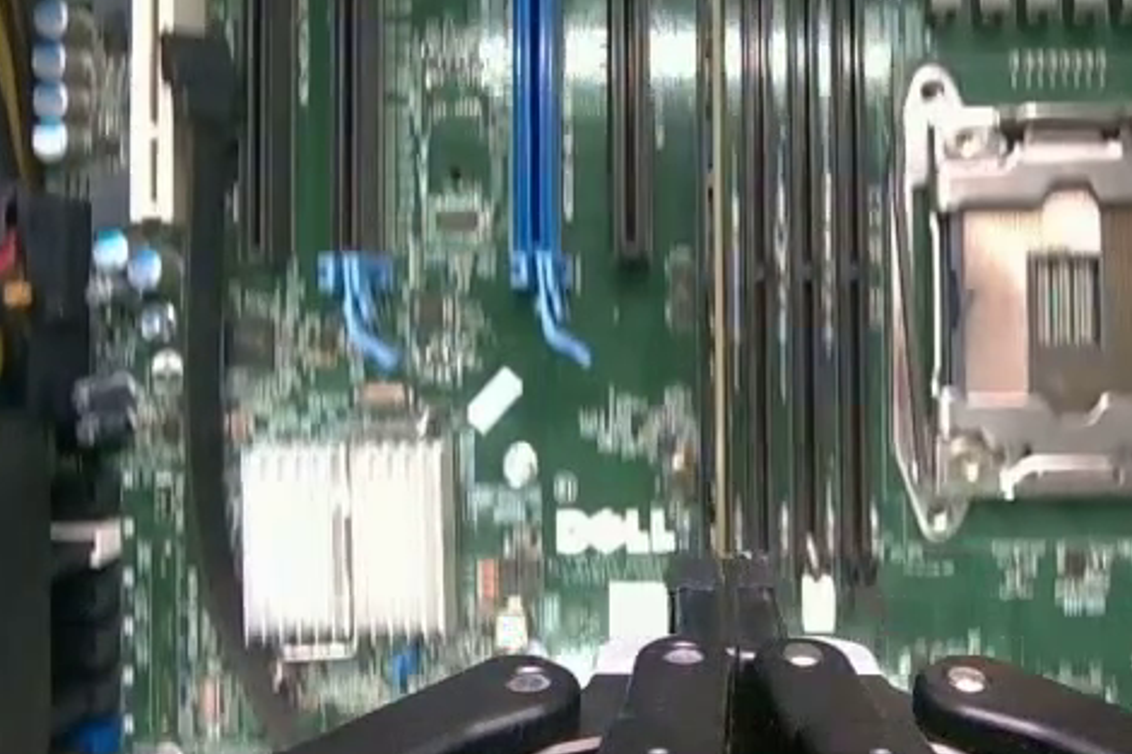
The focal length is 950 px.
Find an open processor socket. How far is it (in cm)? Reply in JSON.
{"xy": [1075, 314], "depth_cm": 20.8}
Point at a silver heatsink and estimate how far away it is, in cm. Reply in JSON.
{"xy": [345, 540], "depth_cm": 20.4}
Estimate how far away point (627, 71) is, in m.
0.209
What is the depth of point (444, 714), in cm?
9.4
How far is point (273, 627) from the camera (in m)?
0.205
